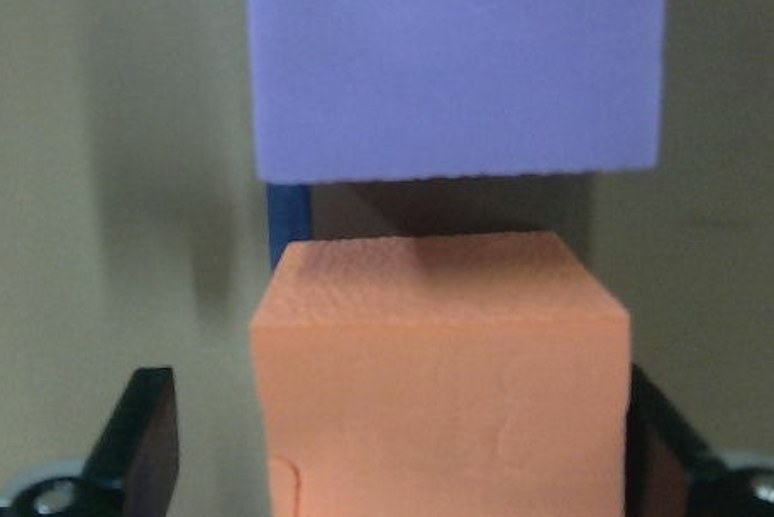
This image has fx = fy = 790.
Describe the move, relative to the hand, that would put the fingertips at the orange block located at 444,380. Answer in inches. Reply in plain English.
The arm brings its fingertips to the orange block located at 444,380 by translating the gripper 0.3 inches to the right, 0.6 inches up and 1.2 inches back.
